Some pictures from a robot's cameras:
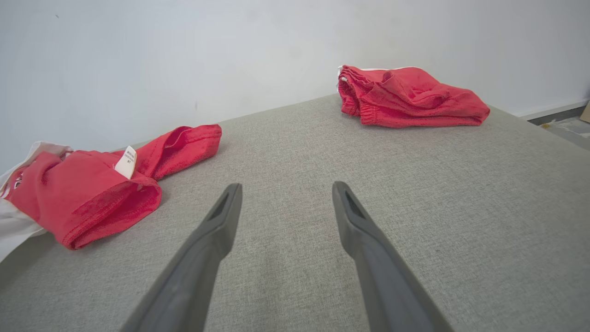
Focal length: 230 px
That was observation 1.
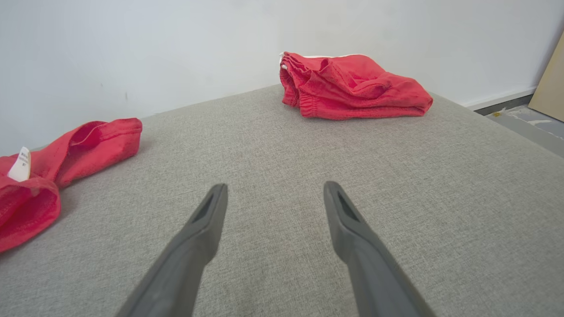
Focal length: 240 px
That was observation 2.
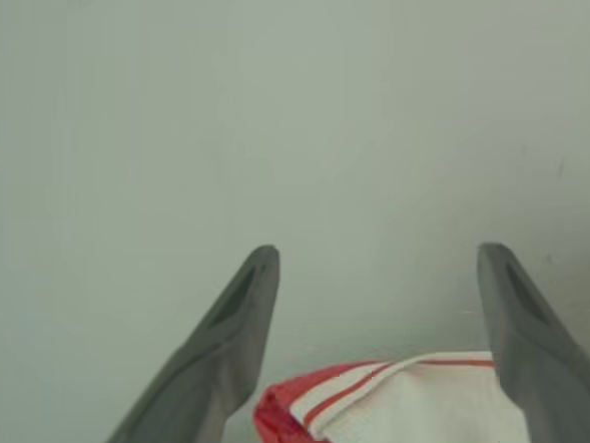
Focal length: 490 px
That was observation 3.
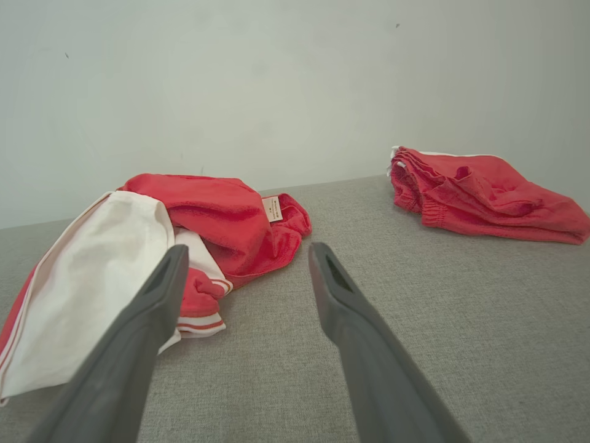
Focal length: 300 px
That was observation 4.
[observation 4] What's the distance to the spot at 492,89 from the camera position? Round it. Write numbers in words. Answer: sixty centimetres
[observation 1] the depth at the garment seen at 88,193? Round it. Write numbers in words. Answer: twenty centimetres
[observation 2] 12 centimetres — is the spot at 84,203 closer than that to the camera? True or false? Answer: false
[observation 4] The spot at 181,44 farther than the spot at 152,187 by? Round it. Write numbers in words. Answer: twenty-six centimetres
